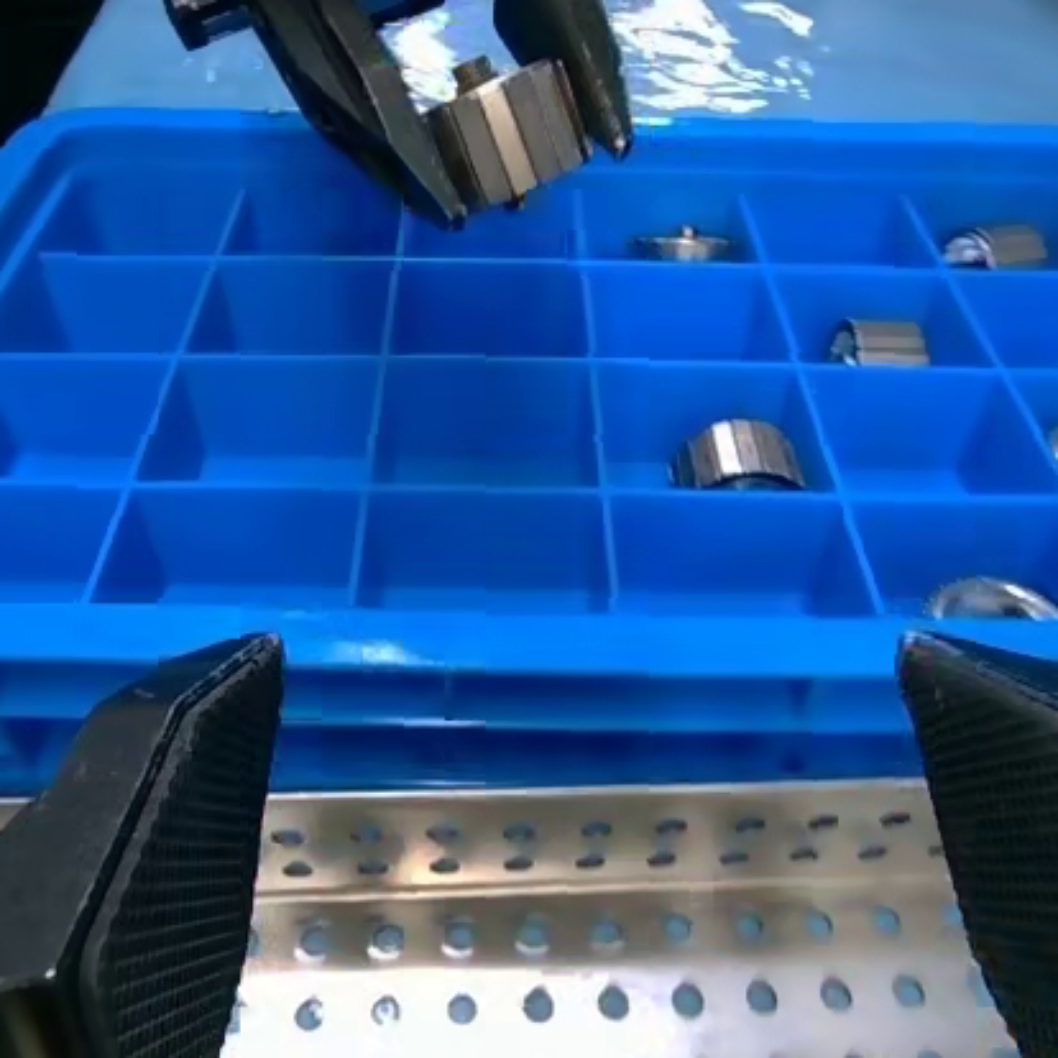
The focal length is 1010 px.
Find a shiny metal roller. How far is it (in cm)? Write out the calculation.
Pixel: (732, 453)
Edges: (675, 454), (796, 454)
Size in the image = 796 − 675 = 121 px
True size ≈ 2.9 cm
Distance from the camera = focal length × true size ÷ size in the image = 1010 × 2.9 ÷ 121 = 24.2 cm
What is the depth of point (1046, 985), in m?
0.076
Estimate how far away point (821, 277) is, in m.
0.303
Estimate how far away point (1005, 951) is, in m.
0.082
